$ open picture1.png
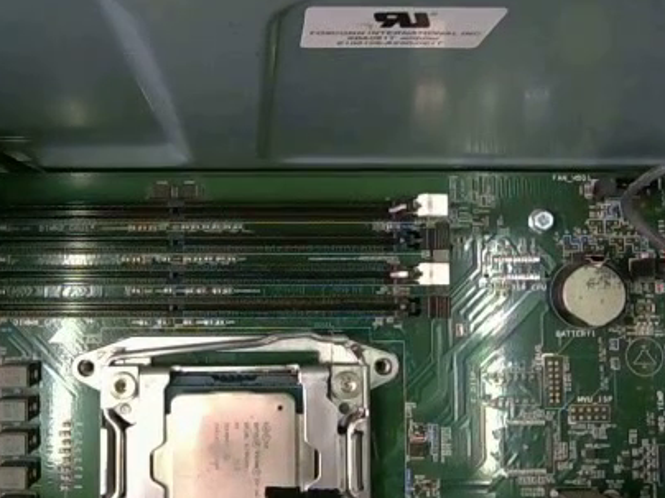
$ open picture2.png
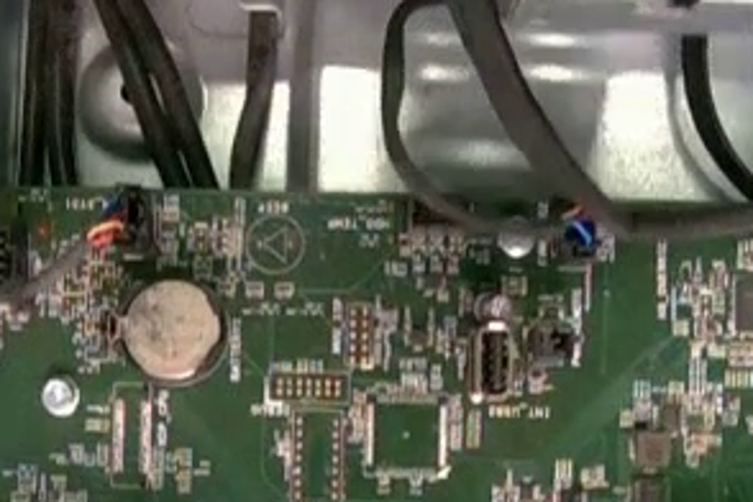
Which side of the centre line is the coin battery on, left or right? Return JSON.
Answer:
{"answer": "left"}
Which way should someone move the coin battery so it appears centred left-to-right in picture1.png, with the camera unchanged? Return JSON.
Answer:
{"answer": "left"}
